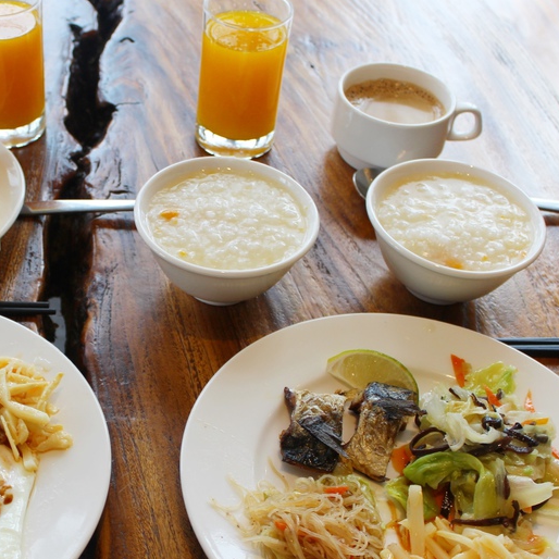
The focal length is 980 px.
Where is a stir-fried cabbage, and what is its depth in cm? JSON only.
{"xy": [485, 451], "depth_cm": 50.8}
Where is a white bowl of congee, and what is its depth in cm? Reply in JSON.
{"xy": [224, 226], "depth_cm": 60.9}
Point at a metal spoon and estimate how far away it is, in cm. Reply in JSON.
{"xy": [546, 206], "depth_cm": 70.1}
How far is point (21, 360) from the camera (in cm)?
55.4
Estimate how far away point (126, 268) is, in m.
0.658
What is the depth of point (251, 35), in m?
0.696
